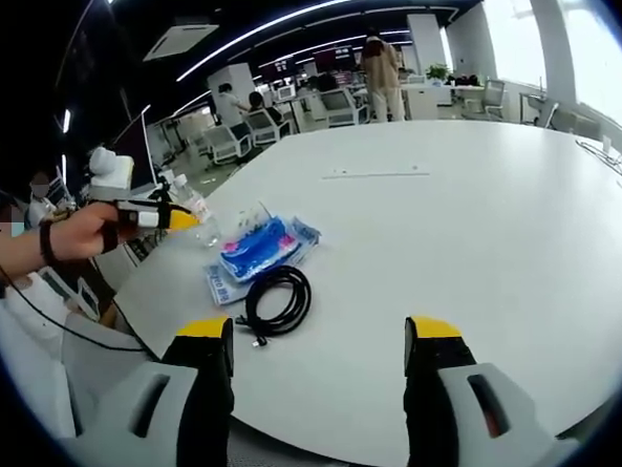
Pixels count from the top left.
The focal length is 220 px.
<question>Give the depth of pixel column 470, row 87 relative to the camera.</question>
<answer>The depth at pixel column 470, row 87 is 1.96 m.</answer>
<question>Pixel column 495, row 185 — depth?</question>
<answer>From where the picture was taken, pixel column 495, row 185 is about 0.36 m away.</answer>
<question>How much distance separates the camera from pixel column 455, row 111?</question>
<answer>Pixel column 455, row 111 has a depth from the camera of 3.29 m.</answer>
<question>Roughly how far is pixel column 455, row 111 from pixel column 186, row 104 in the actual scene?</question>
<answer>As the crow flies, pixel column 455, row 111 to pixel column 186, row 104 is 6.49 m.</answer>
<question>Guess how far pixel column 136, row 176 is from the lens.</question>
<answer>The image puts pixel column 136, row 176 at a depth of 0.56 m.</answer>
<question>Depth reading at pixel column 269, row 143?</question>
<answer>In this image, the depth of pixel column 269, row 143 is roughly 2.86 m.</answer>
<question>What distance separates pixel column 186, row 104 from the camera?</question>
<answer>The distance between the lens and pixel column 186, row 104 is 4.45 m.</answer>
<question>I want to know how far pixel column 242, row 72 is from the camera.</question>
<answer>From the lens, pixel column 242, row 72 is about 4.50 m away.</answer>
